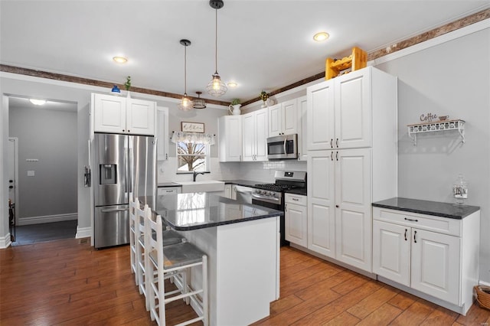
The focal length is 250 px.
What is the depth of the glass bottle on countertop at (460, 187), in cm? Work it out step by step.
Edges: (460, 174), (460, 204)
True size ≈ 29.2 cm
Apparent size = 204 - 174 = 30 px
Depth = focal length · true size / apparent size = 250 · 29.2 / 30 = 243.3 cm
